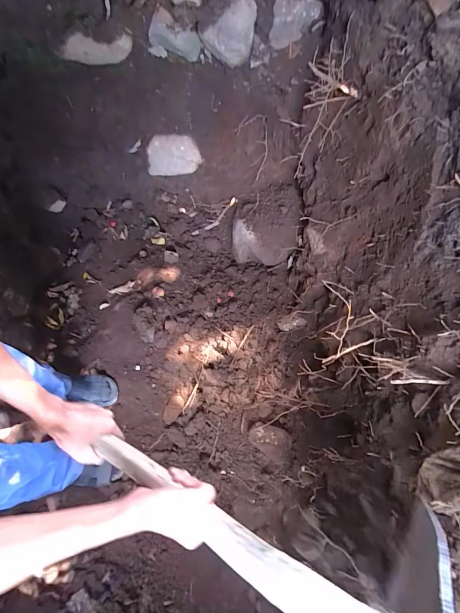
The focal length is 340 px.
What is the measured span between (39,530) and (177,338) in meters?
0.821

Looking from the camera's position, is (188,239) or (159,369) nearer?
(159,369)

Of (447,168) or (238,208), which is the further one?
(238,208)

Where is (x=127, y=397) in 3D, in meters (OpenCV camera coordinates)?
(-0.352, 0.311, 1.154)

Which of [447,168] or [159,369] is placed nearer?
[447,168]

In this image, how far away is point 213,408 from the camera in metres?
1.083

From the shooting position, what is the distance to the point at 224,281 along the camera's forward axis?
1224 millimetres

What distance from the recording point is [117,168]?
1.265 m

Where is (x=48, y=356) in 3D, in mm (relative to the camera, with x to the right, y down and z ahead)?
(-653, 181, 1207)

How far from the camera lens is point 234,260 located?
1.267 meters

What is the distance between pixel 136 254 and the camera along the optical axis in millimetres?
1318

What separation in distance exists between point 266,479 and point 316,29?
48.54 inches

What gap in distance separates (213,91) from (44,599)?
1633 mm

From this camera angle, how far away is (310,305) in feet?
3.424

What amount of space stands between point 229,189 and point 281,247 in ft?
1.084

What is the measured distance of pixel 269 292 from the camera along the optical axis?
3.769 ft

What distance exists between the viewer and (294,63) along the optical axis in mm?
936

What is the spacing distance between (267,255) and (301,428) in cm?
56.7

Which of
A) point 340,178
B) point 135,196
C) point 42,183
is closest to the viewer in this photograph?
point 340,178

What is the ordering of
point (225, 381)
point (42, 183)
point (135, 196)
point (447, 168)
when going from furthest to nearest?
point (135, 196) > point (42, 183) > point (225, 381) > point (447, 168)

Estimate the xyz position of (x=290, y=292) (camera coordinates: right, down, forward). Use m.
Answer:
(0.199, -0.046, 1.115)

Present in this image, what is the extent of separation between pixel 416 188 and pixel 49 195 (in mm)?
1188

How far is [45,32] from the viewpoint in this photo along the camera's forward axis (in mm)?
816
